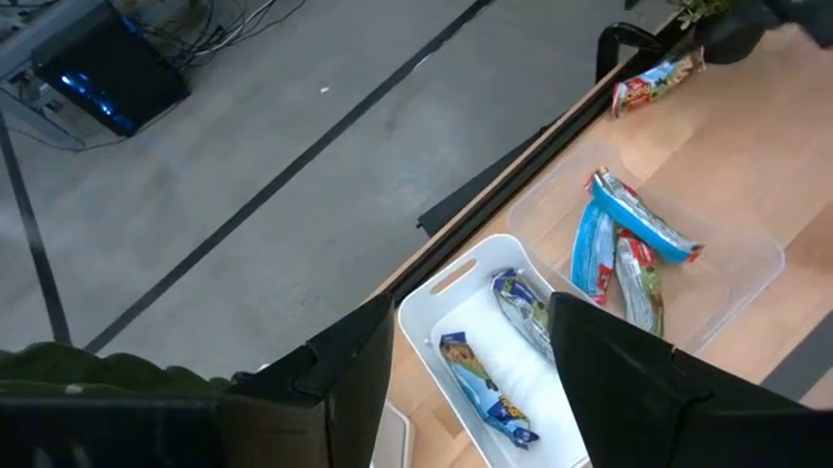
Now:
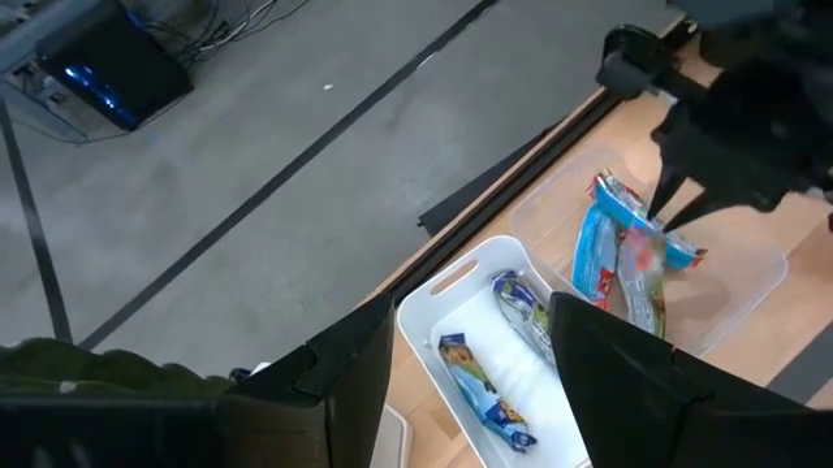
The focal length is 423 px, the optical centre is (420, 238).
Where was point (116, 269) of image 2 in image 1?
[116, 275]
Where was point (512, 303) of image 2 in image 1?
[512, 301]
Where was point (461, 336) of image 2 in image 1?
[462, 334]
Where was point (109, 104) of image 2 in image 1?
[106, 111]
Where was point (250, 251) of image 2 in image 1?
[249, 255]
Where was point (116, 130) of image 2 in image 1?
[113, 136]
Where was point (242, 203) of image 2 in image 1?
[241, 207]
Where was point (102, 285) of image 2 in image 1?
[101, 291]
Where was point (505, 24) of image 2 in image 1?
[500, 23]
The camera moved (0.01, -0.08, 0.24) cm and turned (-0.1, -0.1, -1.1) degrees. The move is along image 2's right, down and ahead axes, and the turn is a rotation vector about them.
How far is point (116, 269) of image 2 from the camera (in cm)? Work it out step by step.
Same point in image 1: (116, 275)
Lens distortion: small
Without the rotation = (116, 275) rotated by (0.1, 0.1, 1.1) degrees = (117, 268)
Shift in x = 117 - 116 = 1 px, too small to triangulate
Estimated depth ≈ 193.0 cm
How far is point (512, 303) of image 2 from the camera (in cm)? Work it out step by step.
Same point in image 1: (512, 301)
Lens distortion: small
Without the rotation = (512, 301) rotated by (0.1, 0.1, 1.1) degrees = (512, 302)
Shift in y = 302 - 303 = -1 px, too small to triangulate
Estimated depth ≈ 43.3 cm
